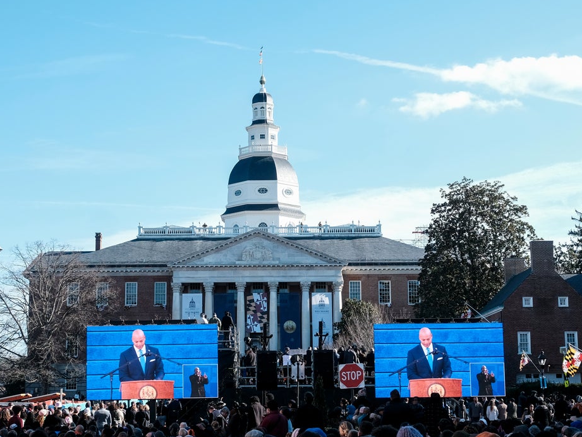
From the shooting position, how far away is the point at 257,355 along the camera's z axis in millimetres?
31484

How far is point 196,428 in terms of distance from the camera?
19.1 meters

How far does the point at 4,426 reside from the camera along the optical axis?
19.4 m

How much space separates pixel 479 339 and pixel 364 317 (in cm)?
4843

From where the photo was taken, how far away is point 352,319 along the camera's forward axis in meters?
77.4

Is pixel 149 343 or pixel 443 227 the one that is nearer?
pixel 149 343

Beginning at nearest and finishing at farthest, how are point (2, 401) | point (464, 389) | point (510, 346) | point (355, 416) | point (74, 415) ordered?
point (355, 416) < point (74, 415) < point (464, 389) < point (2, 401) < point (510, 346)

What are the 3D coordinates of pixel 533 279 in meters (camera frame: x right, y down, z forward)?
(15.52, 3.93, 62.23)

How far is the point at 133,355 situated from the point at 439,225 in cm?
4146

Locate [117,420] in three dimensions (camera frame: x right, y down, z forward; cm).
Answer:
(-449, 525, 2503)

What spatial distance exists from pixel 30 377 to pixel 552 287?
3490 cm

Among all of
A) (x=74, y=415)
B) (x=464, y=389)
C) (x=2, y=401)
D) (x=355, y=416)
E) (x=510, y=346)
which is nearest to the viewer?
(x=355, y=416)

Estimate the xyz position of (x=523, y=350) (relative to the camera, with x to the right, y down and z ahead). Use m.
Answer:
(14.97, 8.46, 62.49)

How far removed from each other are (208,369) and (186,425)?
12.4 m

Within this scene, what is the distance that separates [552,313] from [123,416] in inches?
1642

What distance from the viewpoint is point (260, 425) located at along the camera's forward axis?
15.1 metres

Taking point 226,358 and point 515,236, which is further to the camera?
point 515,236

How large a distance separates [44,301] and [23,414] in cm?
4788

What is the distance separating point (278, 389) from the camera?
3498cm

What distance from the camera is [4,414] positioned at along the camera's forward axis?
20910 mm

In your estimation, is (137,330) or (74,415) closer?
(74,415)

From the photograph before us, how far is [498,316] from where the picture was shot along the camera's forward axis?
63871 millimetres

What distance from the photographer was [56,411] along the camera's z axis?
22687mm
